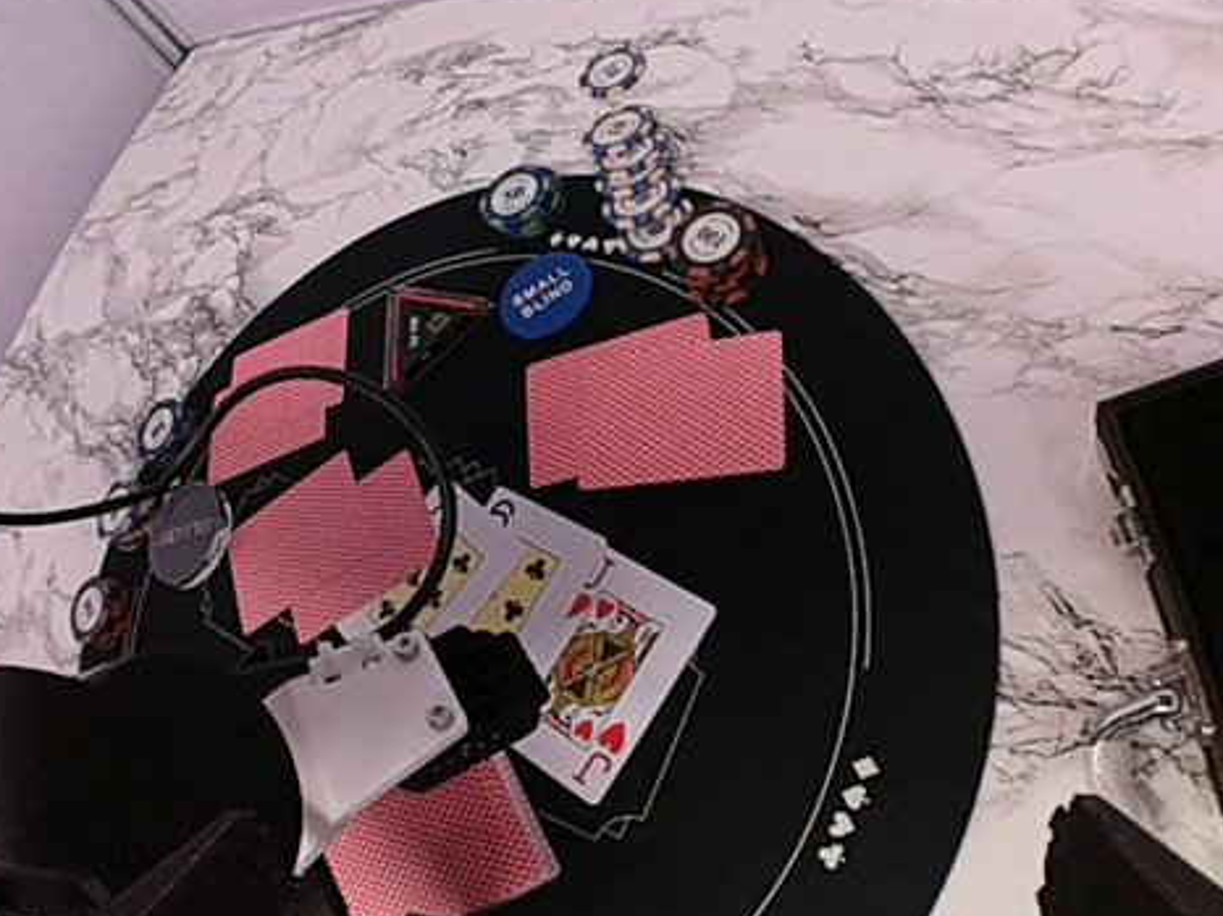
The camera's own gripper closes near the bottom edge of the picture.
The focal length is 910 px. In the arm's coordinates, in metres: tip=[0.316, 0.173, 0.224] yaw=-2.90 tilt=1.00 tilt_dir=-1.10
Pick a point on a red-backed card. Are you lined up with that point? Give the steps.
Red-backed card: pixel (691, 410)
Spot straight below the gripper: (879, 864)
Gap right in the image ≈ -0.061 m
Gap up in the image ≈ 0.183 m
Image right, in the arm's axes = (cos(yaw), sin(yaw)) = (cos(-2.90), sin(-2.90)) = (-0.971, -0.239)
Image up, in the arm's axes = (-sin(yaw), cos(yaw)) = (0.239, -0.971)
Move = gap right · image right + gap up · image up = -0.061 · (-0.971, -0.239) + 0.183 · (0.239, -0.971) = (0.103, -0.163) m
Target = tip + move = (0.316, 0.173) + (0.103, -0.163) = (0.419, 0.010) m
Length of the move = √(0.103² + (-0.163)²) = 0.193 m
Lined up (within 0.02 m)? 0.193 ≥ 0.02, so no
